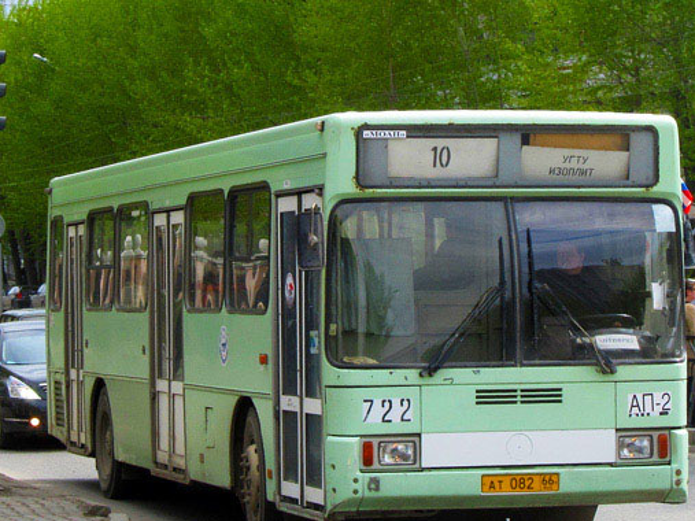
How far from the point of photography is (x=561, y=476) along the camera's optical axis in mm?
10866

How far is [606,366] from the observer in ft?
35.8

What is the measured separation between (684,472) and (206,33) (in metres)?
42.5

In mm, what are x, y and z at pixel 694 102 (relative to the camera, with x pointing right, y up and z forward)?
(7942, 3622, 40545)

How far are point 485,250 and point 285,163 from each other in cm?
154

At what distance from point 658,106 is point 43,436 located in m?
22.1

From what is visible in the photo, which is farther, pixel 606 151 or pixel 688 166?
pixel 688 166

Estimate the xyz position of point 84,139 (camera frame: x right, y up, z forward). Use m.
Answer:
(-9.15, 4.22, 62.15)

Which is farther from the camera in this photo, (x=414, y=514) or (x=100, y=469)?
(x=100, y=469)

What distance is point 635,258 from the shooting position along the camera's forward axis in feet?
36.5

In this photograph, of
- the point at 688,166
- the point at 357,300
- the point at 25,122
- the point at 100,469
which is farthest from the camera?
the point at 25,122

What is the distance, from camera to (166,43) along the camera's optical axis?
184 ft

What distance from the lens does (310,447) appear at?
1102 centimetres

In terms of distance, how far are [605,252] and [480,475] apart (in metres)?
1.59

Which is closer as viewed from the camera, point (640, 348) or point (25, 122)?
point (640, 348)

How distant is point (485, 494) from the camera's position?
423 inches

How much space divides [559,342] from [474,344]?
54 centimetres

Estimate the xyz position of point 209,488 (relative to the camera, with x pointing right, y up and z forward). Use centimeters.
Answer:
(-133, -220, 1735)

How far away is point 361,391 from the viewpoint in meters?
10.6

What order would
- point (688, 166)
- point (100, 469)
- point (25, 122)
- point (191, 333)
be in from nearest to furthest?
point (191, 333) → point (100, 469) → point (688, 166) → point (25, 122)

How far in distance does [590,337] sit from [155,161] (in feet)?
16.3

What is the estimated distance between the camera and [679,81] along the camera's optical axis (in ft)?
133

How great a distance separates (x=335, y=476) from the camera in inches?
418
